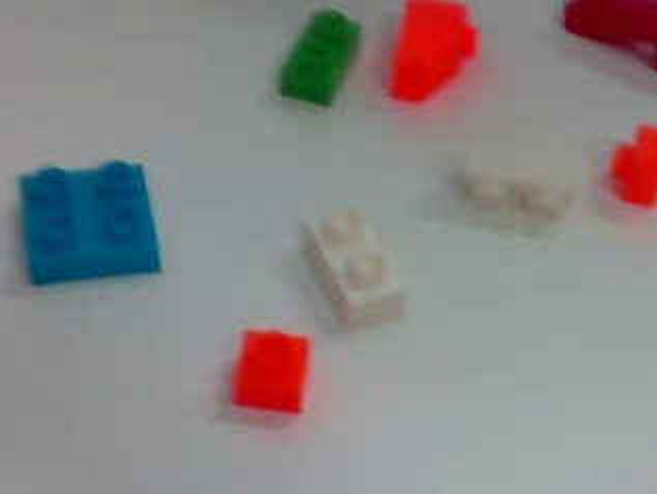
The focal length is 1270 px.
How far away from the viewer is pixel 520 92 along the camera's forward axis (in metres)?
0.381

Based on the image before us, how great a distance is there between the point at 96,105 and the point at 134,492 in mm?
134

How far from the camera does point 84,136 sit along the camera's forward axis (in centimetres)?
35.5

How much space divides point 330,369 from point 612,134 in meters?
0.124

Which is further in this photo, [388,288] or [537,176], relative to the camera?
[537,176]

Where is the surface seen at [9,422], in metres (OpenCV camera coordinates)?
(-0.071, 0.039, 0.283)

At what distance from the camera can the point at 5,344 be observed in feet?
0.981

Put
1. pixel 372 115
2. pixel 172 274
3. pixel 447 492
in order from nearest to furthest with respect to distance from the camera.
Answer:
pixel 447 492 < pixel 172 274 < pixel 372 115

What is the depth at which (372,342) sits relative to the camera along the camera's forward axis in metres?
0.306

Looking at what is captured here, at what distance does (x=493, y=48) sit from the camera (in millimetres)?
396

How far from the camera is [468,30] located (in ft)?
1.255

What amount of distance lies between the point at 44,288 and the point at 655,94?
0.626 ft

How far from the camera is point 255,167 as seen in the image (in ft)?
1.148

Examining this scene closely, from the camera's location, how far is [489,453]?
0.284m

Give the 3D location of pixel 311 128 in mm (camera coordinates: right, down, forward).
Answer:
(-5, -34, 363)

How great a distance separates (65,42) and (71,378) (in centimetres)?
13.0

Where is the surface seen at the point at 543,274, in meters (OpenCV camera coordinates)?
(0.055, 0.007, 0.326)

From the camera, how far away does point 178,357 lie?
299 mm

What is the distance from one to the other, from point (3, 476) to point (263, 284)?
8.1cm

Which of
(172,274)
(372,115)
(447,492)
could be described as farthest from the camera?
(372,115)

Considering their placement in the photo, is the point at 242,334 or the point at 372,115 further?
the point at 372,115

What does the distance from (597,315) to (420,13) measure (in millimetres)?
117
